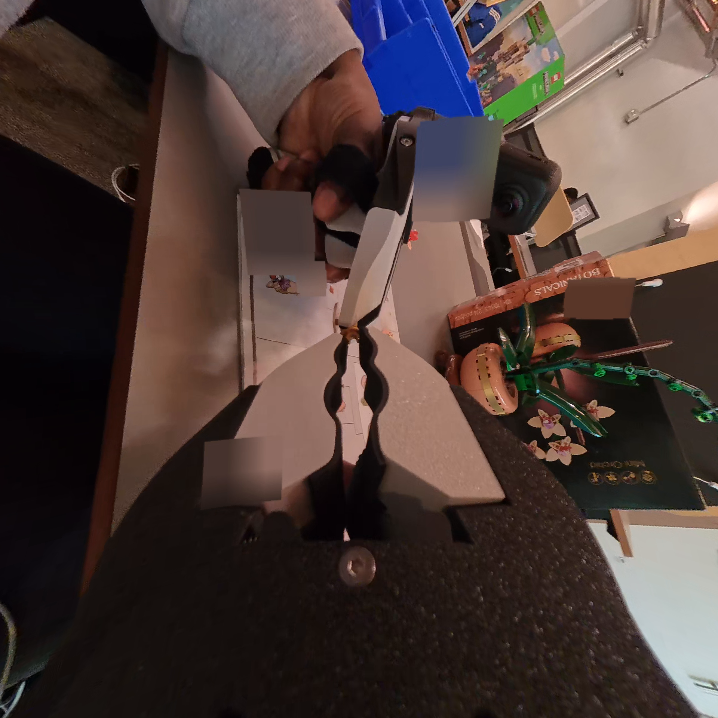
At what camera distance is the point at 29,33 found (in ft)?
2.410

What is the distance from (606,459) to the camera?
0.307 m

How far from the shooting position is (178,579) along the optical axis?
4.8 centimetres

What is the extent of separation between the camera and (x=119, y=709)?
0.120ft

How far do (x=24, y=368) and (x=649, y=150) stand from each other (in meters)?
5.957

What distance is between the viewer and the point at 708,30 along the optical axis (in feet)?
11.050

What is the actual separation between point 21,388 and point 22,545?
0.100m

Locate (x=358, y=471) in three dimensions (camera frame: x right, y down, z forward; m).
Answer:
(0.000, 0.074, 0.197)

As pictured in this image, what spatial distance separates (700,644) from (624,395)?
475.9 centimetres

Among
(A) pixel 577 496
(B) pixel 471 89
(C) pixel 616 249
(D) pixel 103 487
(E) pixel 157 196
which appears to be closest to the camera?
(D) pixel 103 487

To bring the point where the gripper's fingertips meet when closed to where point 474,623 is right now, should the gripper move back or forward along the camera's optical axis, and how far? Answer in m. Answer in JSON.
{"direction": "back", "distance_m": 0.100}

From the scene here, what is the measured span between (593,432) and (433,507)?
1.049 feet

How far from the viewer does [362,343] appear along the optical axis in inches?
4.87

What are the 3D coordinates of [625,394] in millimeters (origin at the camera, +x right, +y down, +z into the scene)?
(272, 37, 308)

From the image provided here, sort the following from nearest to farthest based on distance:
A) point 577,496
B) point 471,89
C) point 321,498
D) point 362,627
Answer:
point 362,627, point 321,498, point 577,496, point 471,89

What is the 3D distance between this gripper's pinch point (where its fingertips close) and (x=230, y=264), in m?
0.094

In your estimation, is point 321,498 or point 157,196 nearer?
point 321,498

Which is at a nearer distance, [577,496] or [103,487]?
[103,487]

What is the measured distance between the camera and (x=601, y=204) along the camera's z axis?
13.318 ft

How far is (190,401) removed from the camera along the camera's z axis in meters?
0.141

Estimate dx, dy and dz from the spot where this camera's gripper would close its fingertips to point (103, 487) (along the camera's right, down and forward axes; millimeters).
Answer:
(-98, 60, -26)

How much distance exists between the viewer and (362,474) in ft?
0.633

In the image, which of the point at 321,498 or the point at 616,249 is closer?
the point at 321,498

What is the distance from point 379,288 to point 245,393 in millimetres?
80

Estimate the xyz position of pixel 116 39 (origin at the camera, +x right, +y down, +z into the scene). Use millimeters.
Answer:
(-167, -220, 208)

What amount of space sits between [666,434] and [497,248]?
6.598 feet

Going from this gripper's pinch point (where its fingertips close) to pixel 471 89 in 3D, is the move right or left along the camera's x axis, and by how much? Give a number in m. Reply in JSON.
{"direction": "right", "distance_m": 0.225}
